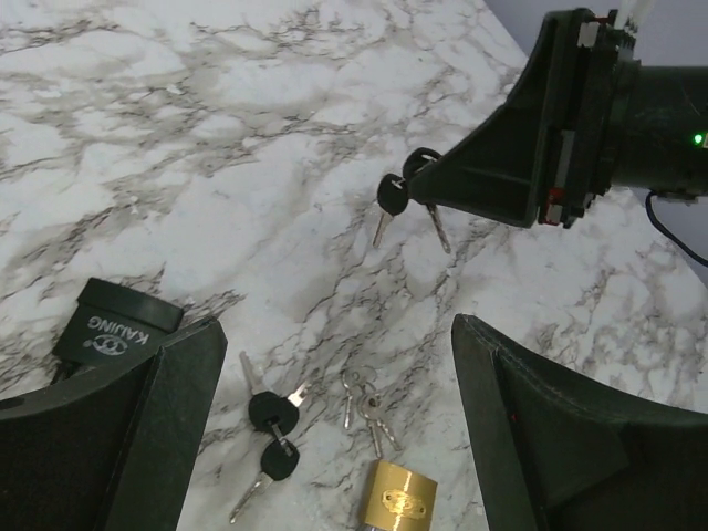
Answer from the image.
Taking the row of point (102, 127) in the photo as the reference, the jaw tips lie below it.
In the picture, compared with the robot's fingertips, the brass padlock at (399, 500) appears lower.
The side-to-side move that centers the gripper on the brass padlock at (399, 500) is 3.4 cm right.
